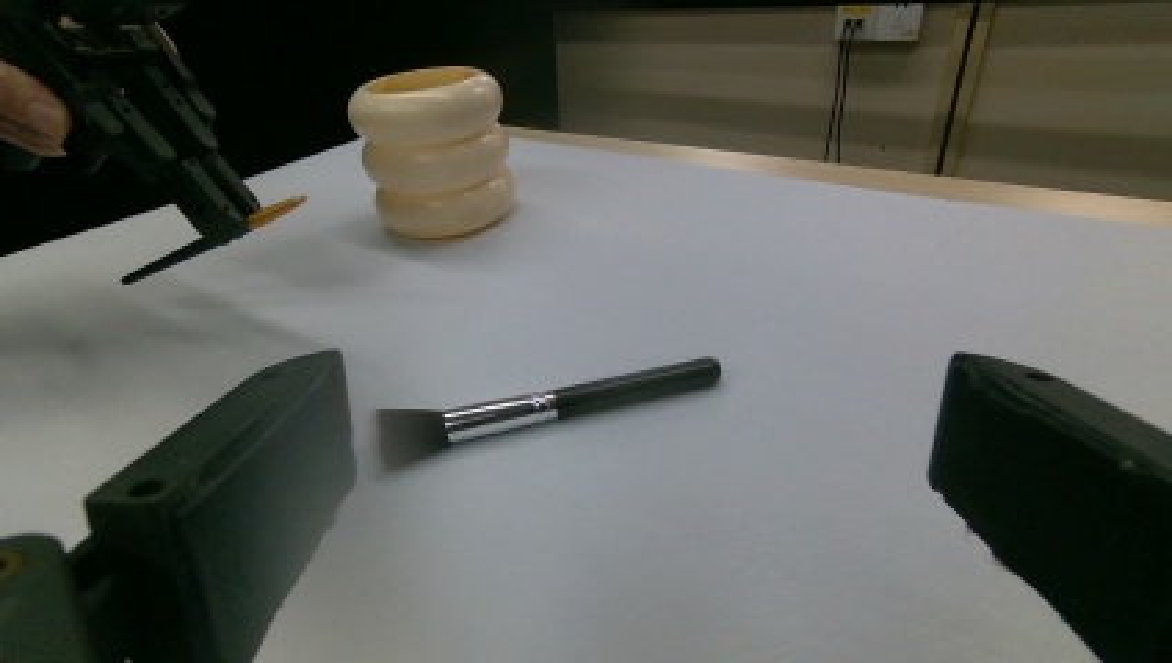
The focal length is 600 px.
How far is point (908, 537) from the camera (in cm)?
18.9
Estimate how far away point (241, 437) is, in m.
0.06
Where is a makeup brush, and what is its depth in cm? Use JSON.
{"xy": [421, 432], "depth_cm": 24.6}
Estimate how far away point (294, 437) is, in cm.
7.0
